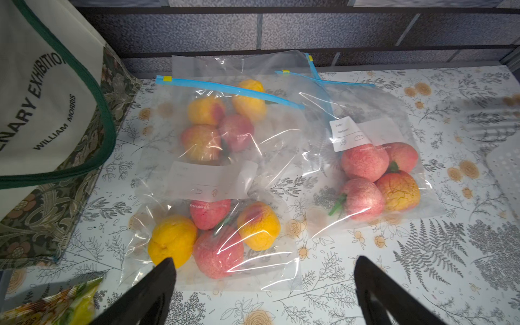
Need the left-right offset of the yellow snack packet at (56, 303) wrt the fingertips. 278 mm left
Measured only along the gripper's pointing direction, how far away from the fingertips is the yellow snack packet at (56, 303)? 76 mm
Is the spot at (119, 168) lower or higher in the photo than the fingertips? higher
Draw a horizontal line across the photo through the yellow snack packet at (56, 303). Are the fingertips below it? no
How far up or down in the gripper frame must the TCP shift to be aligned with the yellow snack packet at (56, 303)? 182 mm down
